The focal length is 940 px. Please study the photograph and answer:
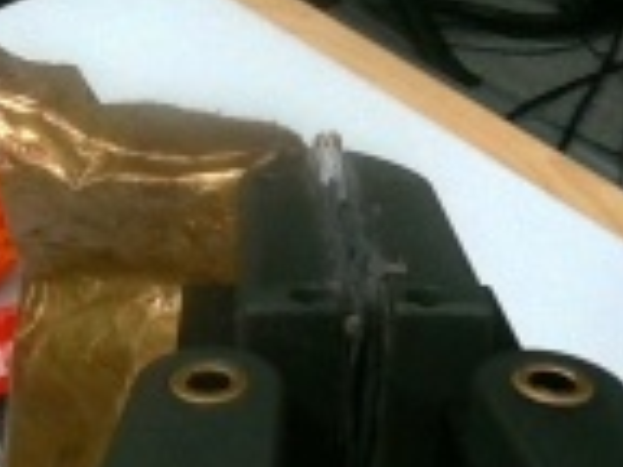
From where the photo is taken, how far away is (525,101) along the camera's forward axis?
5.190 feet

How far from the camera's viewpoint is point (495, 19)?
1673 mm

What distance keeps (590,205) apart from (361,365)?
440 mm

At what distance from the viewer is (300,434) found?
0.273 feet

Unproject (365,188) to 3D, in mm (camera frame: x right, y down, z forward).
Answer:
(6, -5, 106)

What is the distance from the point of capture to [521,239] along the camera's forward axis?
46.7cm

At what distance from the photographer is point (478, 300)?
82 millimetres

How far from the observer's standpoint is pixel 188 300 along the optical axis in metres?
0.102

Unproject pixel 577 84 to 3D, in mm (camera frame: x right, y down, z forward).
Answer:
(447, -255, 1625)

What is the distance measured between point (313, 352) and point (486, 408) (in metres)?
0.016

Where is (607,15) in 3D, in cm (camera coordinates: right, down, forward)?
(53.4, -39.8, 173.9)

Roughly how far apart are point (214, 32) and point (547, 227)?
0.244 meters

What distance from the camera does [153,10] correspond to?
604mm

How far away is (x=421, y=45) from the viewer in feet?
5.284

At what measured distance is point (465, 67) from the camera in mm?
1646
